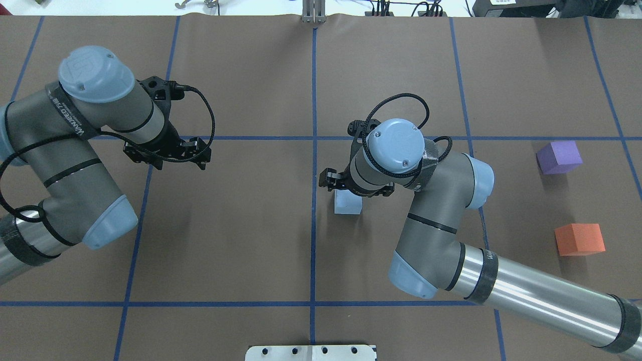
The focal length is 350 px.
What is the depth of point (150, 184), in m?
0.853
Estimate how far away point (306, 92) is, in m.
0.948
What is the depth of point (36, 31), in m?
1.008
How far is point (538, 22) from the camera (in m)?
1.038
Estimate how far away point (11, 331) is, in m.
0.730
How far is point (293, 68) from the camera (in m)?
0.975
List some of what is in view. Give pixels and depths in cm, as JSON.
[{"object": "aluminium frame post", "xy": [313, 11], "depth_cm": 99.1}]
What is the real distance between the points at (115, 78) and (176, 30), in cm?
66.5
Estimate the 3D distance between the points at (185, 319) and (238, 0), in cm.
101.9
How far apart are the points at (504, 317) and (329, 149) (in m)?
0.544
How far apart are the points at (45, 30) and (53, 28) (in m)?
0.021
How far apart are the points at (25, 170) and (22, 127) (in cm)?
54.5
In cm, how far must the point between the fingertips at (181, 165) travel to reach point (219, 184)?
12.7
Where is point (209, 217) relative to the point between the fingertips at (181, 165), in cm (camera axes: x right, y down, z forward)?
3.4, 12.0, 8.0
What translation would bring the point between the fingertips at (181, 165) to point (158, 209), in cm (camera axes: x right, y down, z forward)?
-8.9, 10.2, 8.4
